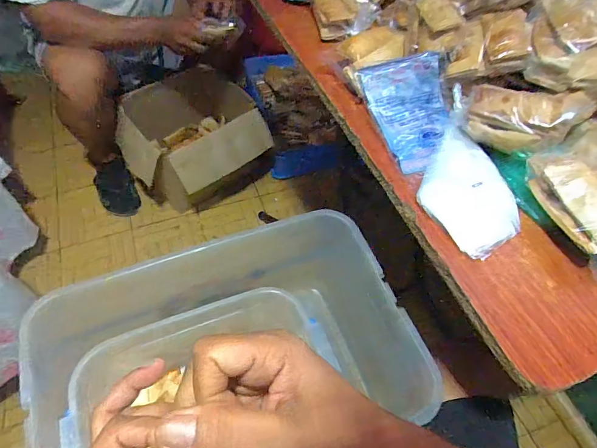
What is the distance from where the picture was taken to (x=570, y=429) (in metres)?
0.919

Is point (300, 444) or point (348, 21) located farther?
point (348, 21)

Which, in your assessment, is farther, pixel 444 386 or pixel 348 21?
pixel 348 21

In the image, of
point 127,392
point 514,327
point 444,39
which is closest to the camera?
point 127,392

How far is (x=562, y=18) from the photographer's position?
0.421 m

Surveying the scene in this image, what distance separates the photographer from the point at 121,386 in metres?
0.253

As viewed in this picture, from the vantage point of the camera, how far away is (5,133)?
4.323ft

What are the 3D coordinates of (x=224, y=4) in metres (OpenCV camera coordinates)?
(-0.182, -0.535, 0.953)

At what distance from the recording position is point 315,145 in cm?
131.2

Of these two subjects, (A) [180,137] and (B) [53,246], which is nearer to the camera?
(B) [53,246]

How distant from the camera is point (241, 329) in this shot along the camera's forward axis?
63.0cm

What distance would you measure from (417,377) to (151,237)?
926 mm

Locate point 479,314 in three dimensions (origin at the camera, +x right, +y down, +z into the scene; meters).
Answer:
(0.163, 0.081, 0.351)

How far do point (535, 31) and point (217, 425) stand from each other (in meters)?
0.514

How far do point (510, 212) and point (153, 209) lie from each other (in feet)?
3.580

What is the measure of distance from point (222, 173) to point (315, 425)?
0.972m

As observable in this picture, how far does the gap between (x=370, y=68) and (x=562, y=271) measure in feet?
0.984

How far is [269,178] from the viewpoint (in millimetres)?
1331

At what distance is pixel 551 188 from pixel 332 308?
0.462 metres

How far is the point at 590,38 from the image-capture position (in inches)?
15.95

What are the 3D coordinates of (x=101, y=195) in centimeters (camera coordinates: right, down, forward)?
(-61.3, -8.8, 121.7)

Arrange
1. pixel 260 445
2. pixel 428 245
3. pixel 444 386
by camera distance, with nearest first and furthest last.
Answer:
pixel 260 445 → pixel 428 245 → pixel 444 386

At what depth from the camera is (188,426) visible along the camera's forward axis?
0.172 metres
